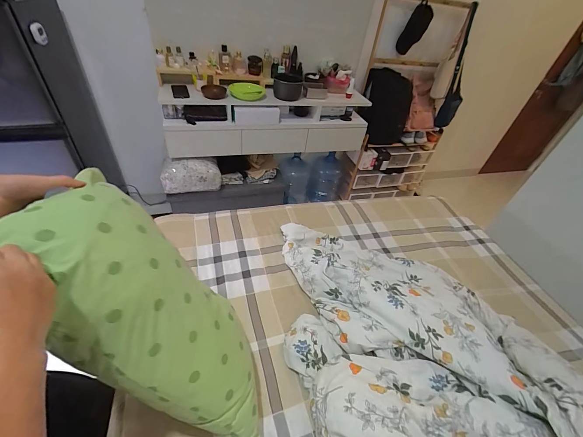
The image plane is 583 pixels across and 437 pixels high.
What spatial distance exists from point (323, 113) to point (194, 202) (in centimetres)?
97.2

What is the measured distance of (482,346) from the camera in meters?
0.719

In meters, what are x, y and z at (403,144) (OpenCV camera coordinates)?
(0.763, -0.505, 1.841)

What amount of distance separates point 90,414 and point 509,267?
5.129 feet

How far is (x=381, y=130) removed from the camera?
66.35 inches

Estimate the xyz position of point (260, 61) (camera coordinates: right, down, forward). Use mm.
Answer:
(-174, -895, 1536)

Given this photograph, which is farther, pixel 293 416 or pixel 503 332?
pixel 503 332

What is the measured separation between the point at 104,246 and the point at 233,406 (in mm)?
413

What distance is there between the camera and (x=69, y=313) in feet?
1.240

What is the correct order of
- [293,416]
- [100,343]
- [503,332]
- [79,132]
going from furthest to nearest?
1. [79,132]
2. [503,332]
3. [293,416]
4. [100,343]

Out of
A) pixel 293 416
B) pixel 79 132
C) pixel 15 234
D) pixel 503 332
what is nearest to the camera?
pixel 15 234

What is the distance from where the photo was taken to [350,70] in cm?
153.6

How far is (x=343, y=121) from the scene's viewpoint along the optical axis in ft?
5.265

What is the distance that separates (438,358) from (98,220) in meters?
0.840

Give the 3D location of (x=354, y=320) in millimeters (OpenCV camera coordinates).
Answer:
(186, 299, 793)

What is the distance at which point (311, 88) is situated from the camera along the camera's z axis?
154.2 cm

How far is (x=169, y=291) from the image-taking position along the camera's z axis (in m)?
0.502

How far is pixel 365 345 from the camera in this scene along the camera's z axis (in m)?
0.737

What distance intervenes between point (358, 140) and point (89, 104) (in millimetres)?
1505

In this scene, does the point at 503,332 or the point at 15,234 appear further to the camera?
the point at 503,332

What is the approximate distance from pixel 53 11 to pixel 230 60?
74.9 centimetres

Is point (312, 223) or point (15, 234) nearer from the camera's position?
point (15, 234)

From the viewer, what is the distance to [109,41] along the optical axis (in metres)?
1.173
